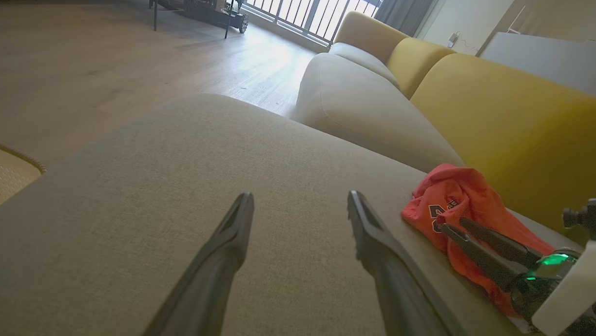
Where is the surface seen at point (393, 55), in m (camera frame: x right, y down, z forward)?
(0.976, -1.154, 2.466)

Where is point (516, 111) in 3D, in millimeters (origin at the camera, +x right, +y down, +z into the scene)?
(698, -182, 738)

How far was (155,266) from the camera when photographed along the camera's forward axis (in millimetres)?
170

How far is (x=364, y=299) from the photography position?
20.4 cm

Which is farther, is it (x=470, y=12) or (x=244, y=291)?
(x=470, y=12)

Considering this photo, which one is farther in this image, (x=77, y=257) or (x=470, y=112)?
(x=470, y=112)

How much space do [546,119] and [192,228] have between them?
913 mm

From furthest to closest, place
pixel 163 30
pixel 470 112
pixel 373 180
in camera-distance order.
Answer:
pixel 163 30 → pixel 470 112 → pixel 373 180

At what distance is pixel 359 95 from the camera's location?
87.3 cm

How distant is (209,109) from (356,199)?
35.6cm

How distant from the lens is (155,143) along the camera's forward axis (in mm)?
278

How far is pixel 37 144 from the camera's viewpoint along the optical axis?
654mm

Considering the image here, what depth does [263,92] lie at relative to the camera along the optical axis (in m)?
1.545

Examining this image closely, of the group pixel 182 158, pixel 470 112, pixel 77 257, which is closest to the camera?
pixel 77 257

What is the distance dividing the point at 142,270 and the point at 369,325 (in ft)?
0.595

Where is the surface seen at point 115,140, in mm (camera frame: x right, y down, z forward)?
(-208, -32, 268)

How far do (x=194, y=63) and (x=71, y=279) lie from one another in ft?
5.315

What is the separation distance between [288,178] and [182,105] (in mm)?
222

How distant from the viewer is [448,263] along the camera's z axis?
0.886ft

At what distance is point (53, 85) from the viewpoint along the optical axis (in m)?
0.871

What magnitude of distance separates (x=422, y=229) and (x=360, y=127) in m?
0.425

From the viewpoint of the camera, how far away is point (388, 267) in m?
0.068

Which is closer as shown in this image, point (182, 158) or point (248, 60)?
point (182, 158)
